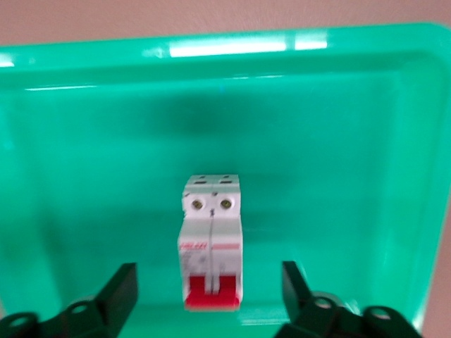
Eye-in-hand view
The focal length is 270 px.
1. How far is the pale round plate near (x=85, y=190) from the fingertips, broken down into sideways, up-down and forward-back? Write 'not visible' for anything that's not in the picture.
not visible
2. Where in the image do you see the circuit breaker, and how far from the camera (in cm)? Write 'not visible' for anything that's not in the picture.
(x=212, y=243), 15.4 cm
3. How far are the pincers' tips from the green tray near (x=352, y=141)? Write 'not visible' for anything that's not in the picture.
~13.9 cm
